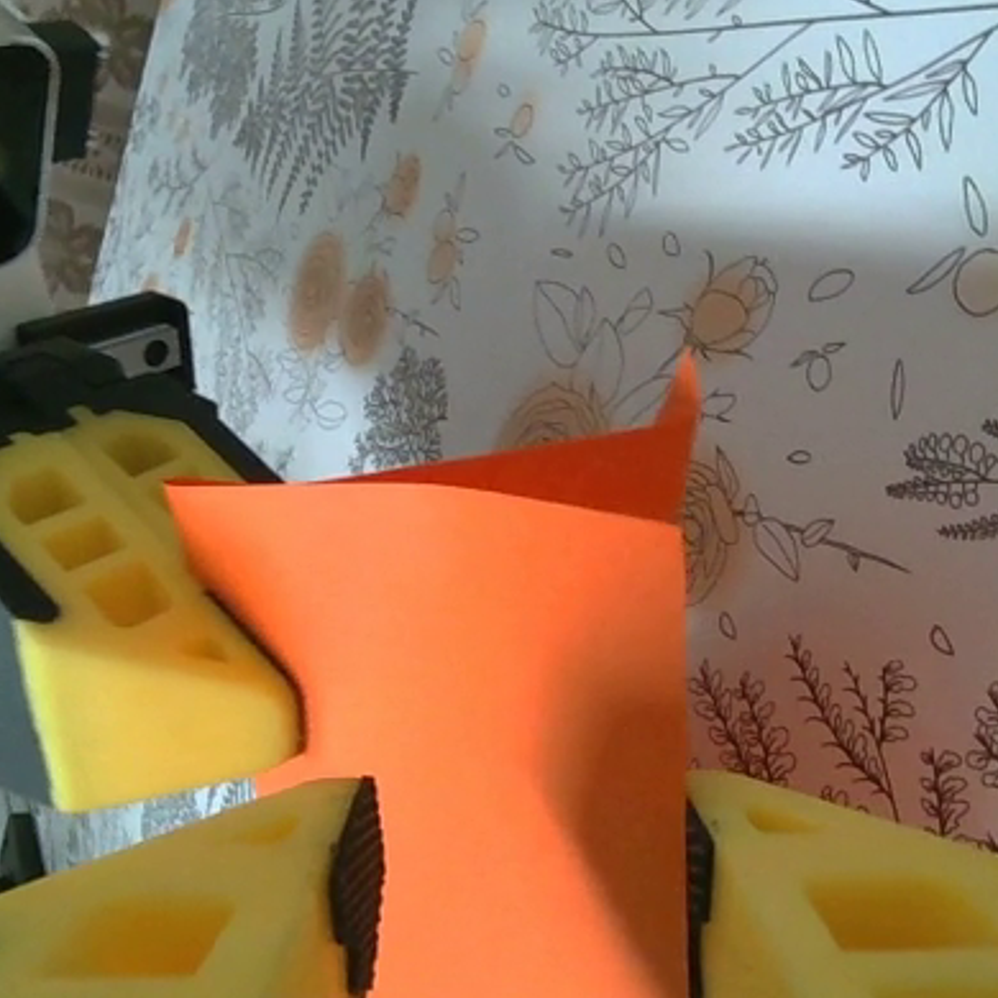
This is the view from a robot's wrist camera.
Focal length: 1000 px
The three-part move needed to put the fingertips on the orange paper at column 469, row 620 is 0.005 metres to the left, 0.005 metres up and 0.025 metres forward.
